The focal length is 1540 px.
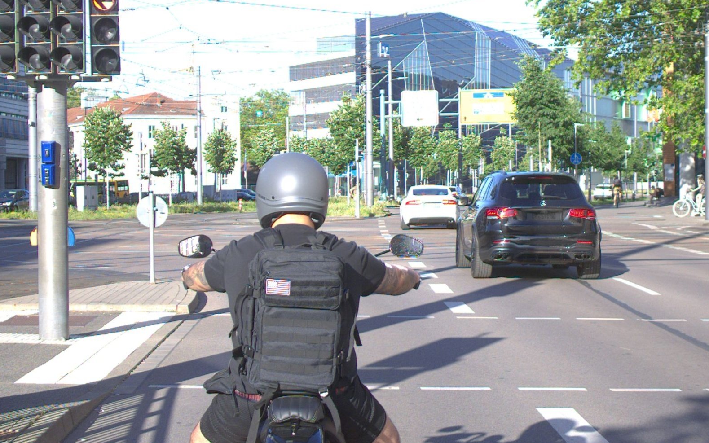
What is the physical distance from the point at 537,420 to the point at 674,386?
2.06 meters

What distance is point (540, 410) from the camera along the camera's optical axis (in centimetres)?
1028

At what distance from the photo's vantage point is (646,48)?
69.2 metres

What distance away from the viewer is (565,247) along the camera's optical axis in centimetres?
2202

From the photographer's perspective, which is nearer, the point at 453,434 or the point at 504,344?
the point at 453,434

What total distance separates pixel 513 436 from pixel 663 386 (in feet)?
8.89

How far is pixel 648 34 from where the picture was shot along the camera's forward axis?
65.6 m

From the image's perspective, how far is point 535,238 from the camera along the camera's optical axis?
2198 cm

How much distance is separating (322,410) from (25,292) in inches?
631

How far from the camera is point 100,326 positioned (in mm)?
15490

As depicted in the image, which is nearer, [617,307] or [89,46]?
[89,46]

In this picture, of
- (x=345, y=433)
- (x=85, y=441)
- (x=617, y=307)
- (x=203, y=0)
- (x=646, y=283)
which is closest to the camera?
(x=345, y=433)

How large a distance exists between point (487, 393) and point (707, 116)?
57.4 m

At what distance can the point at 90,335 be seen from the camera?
48.1 feet

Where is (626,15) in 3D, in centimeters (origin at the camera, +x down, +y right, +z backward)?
(-937, 1243, -7025)

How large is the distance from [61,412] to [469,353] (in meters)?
5.21

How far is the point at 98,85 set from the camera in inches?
550

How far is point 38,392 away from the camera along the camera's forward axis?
10.7 meters

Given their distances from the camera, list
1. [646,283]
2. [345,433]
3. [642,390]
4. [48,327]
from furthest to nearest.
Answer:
1. [646,283]
2. [48,327]
3. [642,390]
4. [345,433]

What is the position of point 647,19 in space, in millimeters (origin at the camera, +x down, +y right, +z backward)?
(-9044, 13206, -69372)

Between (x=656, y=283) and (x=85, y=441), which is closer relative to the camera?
(x=85, y=441)

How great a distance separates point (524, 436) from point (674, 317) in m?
8.84

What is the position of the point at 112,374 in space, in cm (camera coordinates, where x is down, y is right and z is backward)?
(118, -187, -1191)
